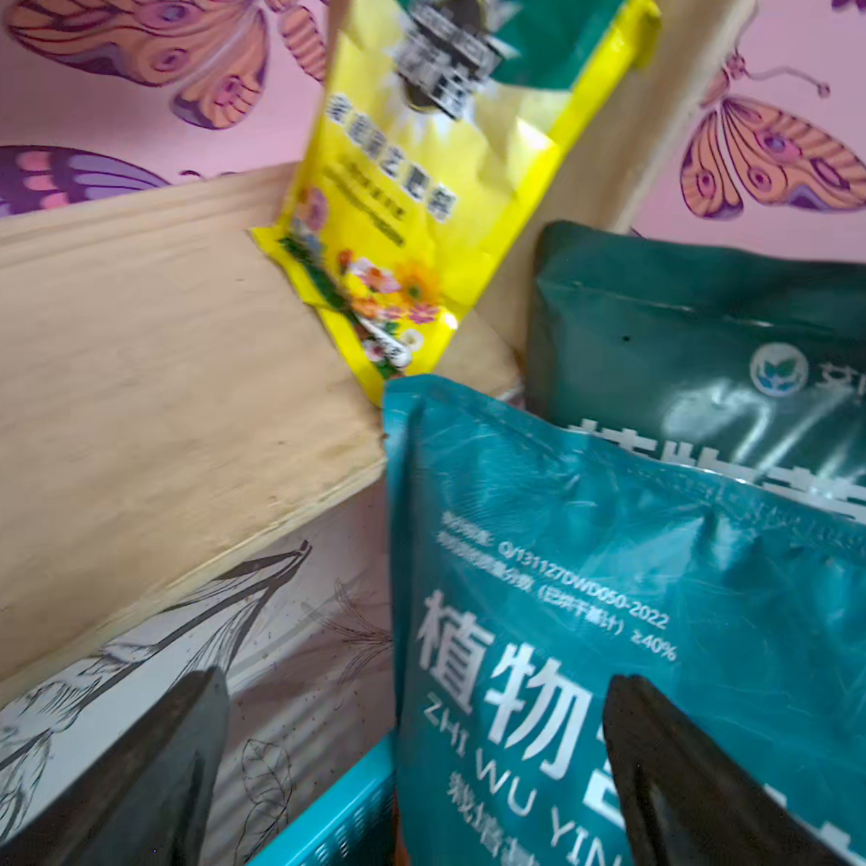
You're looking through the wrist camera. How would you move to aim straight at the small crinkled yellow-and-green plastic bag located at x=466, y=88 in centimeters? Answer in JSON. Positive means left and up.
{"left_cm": -1.6, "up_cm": 10.9}

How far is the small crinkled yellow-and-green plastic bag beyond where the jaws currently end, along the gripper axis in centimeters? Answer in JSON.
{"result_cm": 13.0}

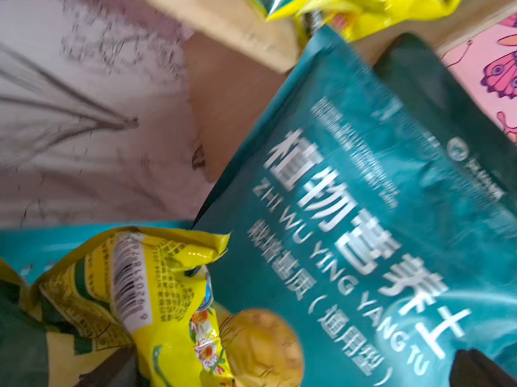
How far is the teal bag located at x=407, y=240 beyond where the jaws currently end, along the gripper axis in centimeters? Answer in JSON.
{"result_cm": 8.9}

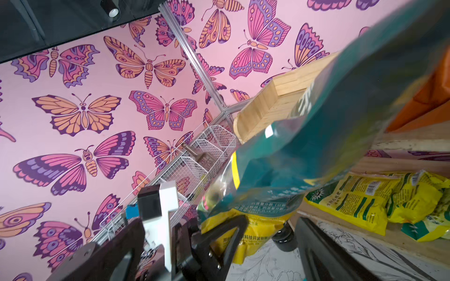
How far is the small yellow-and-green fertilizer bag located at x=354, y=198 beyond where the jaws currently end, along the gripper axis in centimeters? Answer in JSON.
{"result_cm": 17.7}

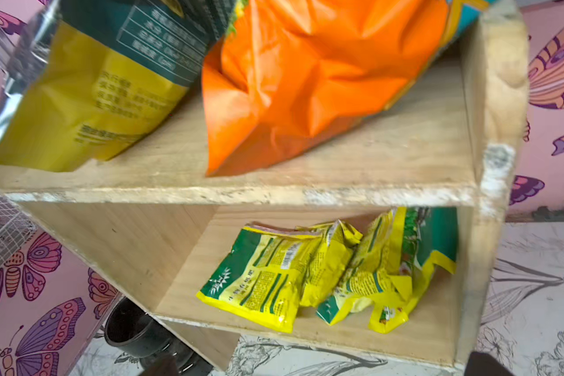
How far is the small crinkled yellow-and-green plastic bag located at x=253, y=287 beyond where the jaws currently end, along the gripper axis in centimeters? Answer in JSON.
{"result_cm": 21.7}

